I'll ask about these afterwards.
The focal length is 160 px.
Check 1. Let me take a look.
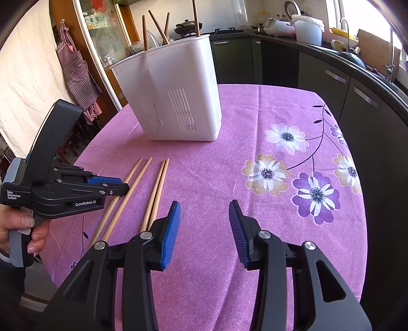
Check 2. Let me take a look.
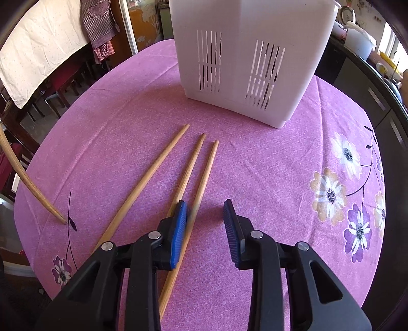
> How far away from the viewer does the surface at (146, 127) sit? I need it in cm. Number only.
16.9
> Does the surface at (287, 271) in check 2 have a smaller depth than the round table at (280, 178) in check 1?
Yes
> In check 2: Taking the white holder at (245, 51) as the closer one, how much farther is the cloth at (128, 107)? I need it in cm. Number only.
8.8
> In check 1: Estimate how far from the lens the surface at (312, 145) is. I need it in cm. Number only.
19.9
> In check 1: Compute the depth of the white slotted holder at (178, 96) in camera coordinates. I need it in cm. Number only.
18.7
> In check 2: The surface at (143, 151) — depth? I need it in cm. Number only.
15.5
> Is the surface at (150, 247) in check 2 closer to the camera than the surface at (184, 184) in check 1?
Yes
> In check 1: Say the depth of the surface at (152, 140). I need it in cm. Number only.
28.4
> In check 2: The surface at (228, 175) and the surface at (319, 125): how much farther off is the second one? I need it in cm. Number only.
2.9
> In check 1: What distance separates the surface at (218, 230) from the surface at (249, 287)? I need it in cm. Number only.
7.0
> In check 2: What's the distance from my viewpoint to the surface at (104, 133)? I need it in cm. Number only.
16.9
